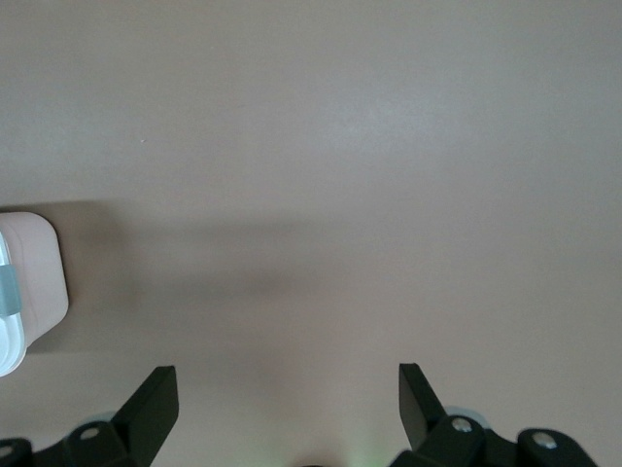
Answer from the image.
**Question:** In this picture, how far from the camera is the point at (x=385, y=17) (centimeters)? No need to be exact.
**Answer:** 54 centimeters.

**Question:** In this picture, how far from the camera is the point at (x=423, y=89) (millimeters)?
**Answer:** 558 millimeters.

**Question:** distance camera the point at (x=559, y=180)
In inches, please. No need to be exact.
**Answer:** 23 inches.

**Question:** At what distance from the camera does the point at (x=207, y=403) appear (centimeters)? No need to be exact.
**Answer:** 67 centimeters.

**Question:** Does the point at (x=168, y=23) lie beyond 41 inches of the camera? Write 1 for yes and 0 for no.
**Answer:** 0

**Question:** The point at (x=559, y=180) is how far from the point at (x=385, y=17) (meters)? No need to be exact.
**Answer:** 0.36 meters.

